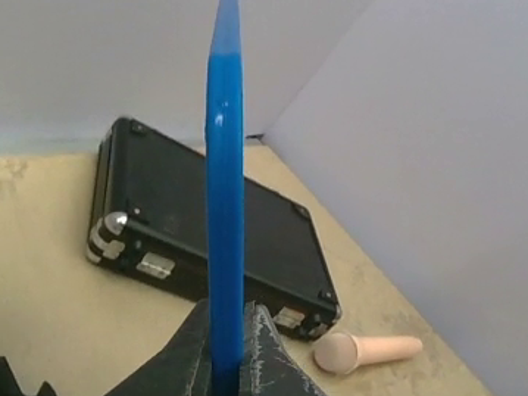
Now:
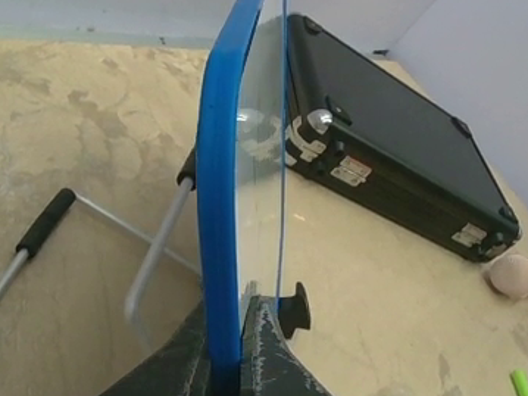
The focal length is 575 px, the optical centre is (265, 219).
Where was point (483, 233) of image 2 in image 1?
[301, 315]
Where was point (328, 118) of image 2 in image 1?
[124, 219]
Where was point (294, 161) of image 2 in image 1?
[99, 258]
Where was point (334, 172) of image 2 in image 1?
[139, 267]
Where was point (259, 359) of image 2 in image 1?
on the gripper
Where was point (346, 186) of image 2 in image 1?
[155, 279]
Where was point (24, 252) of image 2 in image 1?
out of view
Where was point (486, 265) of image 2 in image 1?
[313, 344]
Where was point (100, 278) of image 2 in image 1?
out of view
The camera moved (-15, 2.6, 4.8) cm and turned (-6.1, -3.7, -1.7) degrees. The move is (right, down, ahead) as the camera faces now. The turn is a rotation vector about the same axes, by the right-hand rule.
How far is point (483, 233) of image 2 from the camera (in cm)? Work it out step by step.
Same point in image 1: (301, 315)
Lens distortion: small
With the camera's turn undone = (301, 315) rotated by (6.1, 3.7, 1.7) degrees = (336, 255)
Disparity in x = 336 - 483 = -147 px
Pixels from centre = 336 - 265 = 71 px
Depth = (focal length * move right - pixels from centre * move ahead) / disparity = (575 * (-15) - 71 * 4.8) / (-147) = (-8625 - 340.8) / (-147) = -8965.8 / (-147) = 61.0 cm
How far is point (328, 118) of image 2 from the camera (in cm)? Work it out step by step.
Same point in image 1: (124, 219)
Lens distortion: small
With the camera's turn undone = (124, 219) rotated by (6.1, 3.7, 1.7) degrees = (163, 154)
Disparity in x = 163 - 328 = -165 px
Pixels from centre = 163 - 265 = -102 px
Depth = (focal length * move right - pixels from centre * move ahead) / disparity = (575 * (-15) - (-102) * 4.8) / (-165) = (-8625 - (-489.6)) / (-165) = -8135.4 / (-165) = 49.3 cm
